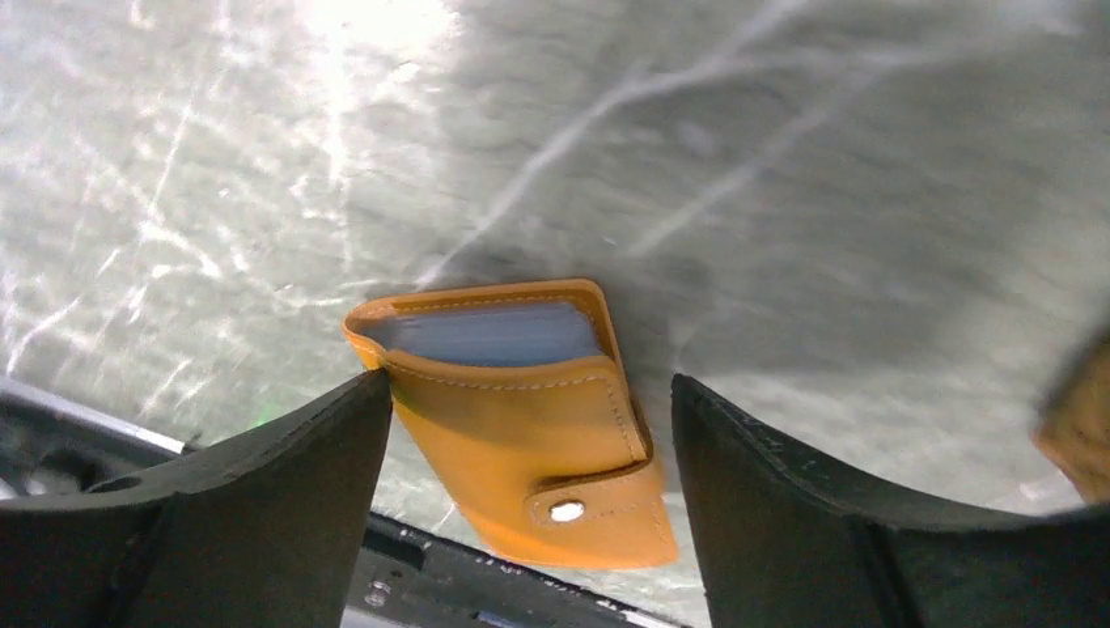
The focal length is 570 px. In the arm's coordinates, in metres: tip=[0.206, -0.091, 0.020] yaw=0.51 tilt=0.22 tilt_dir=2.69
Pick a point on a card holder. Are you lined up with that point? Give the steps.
Card holder: at (529, 432)
Where the gripper would land: (530, 383)
Gap right in the picture ≈ 0.003 m
Gap up in the picture ≈ -0.001 m
Picture right, in the arm's axes = (cos(yaw), sin(yaw)) = (cos(0.51), sin(0.51)) = (0.873, 0.488)
Picture up, in the arm's axes = (-sin(yaw), cos(yaw)) = (-0.488, 0.873)
Move = gap right × picture right + gap up × picture up = 0.003 × (0.873, 0.488) + (-0.001) × (-0.488, 0.873) = (0.003, 0.001) m
New position = tip + move = (0.206, -0.091) + (0.003, 0.001) = (0.209, -0.090) m
Distance to move = √(0.003² + 0.001²) = 0.003 m
Lined up (within 0.02 m)? 0.003 < 0.02, so yes
